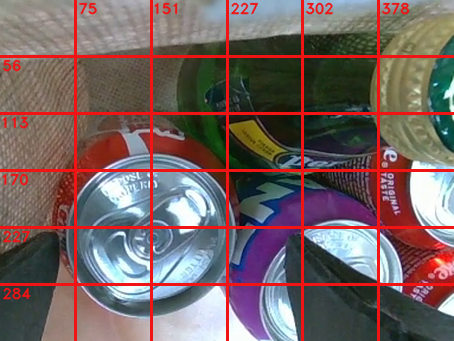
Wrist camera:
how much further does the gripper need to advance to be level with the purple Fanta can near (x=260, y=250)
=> 0.5 centimetres
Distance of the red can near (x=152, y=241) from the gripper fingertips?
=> 0.6 centimetres
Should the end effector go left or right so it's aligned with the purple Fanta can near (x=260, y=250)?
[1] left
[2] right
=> [2]
